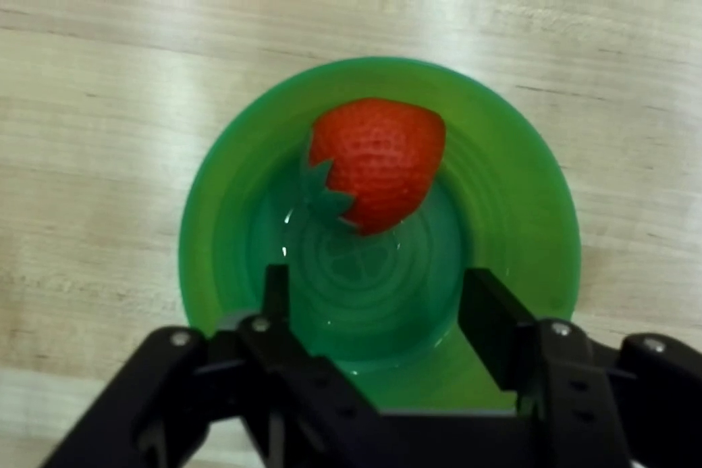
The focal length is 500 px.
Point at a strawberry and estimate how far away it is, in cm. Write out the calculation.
Location: (379, 137)
Edges: (351, 227), (390, 100)
Apparent size = √((390 − 351)² + (227 − 100)²) = 133 px
Physical size ≈ 4.0 cm
Depth = focal length × physical size / apparent size = 500 × 4.0 / 133 = 15.0 cm
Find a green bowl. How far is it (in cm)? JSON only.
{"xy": [375, 284], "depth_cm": 19.3}
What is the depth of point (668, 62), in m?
0.193
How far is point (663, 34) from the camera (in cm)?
19.3
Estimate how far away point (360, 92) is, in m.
0.152
